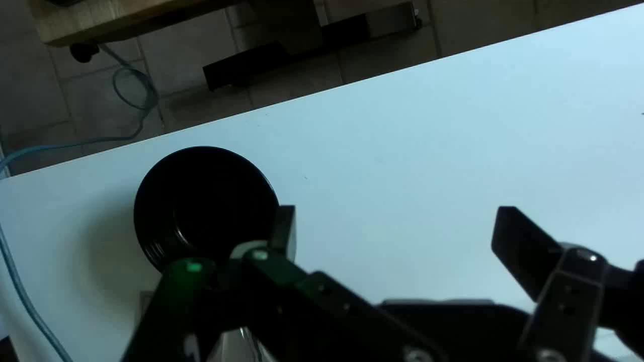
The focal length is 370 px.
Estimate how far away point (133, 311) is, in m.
0.526
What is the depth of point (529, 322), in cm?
7.9
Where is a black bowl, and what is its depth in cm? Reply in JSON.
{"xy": [207, 204], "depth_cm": 49.7}
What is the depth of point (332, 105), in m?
0.474
